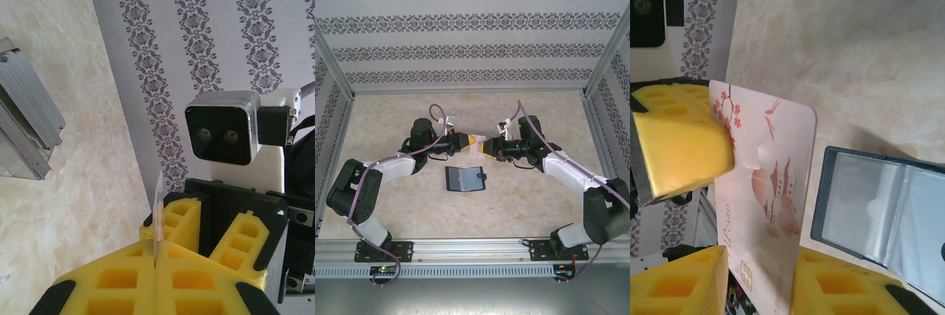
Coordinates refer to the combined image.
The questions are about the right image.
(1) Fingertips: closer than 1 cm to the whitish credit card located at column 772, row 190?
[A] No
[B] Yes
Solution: A
